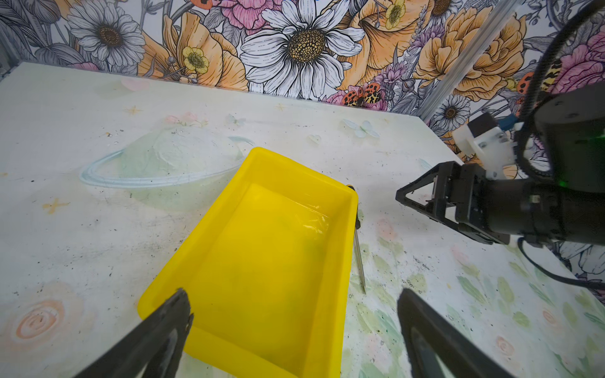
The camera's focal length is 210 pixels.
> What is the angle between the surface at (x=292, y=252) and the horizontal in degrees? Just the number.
3
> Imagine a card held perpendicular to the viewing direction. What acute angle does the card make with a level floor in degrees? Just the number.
45
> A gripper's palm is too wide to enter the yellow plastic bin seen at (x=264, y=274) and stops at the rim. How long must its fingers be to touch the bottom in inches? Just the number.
2.8
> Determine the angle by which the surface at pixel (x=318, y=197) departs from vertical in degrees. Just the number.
1
